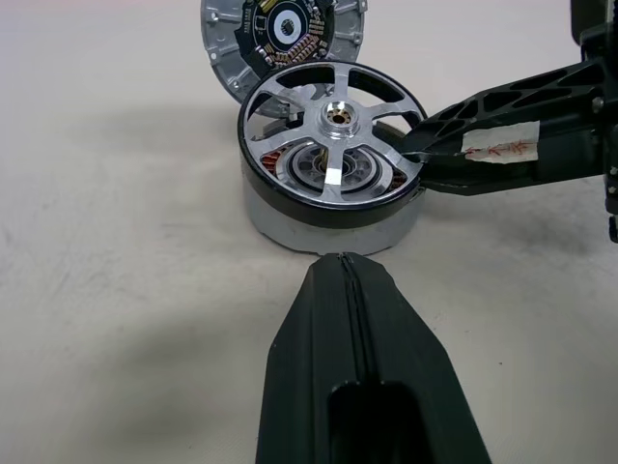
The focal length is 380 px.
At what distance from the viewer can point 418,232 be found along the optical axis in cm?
19.4

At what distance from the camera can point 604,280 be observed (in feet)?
0.570

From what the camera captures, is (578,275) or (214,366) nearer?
(214,366)

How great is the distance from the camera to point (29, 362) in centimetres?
13.9

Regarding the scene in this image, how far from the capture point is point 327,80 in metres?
0.191

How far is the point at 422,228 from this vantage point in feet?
0.645

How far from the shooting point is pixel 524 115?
12.9 cm

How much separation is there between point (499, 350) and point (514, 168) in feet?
0.233

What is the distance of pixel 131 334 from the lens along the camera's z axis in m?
0.149

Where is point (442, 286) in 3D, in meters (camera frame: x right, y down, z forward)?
(0.060, 0.024, 0.170)

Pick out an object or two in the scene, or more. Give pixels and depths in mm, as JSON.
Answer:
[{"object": "lid", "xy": [285, 28], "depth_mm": 198}]

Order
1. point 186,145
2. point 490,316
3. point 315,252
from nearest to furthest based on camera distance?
1. point 490,316
2. point 315,252
3. point 186,145

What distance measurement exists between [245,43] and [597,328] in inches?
8.12

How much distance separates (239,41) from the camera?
188mm

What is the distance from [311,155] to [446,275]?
0.084 meters

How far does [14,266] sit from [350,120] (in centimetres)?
16.7

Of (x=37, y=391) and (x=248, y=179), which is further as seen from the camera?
(x=248, y=179)

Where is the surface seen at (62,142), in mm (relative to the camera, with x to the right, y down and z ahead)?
(-161, -59, 246)
